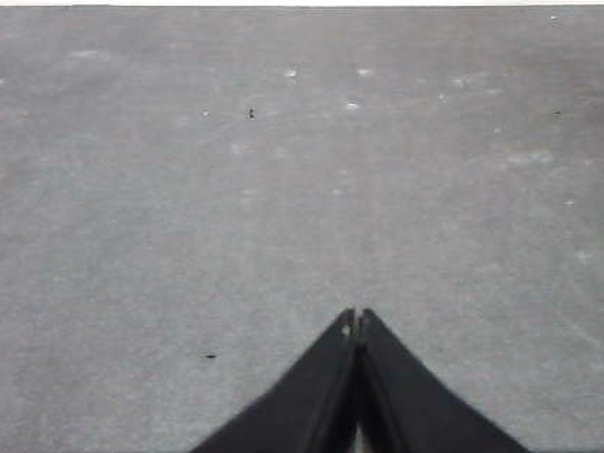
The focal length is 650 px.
### If I'm looking through this camera, how far away is the spot at (x=560, y=175)?
around 0.397m

### If I'm looking through this camera, how far away is the spot at (x=332, y=436)?
around 0.099m

### If I'm looking through this camera, how far away is the table located at (x=348, y=187)?
around 0.395m

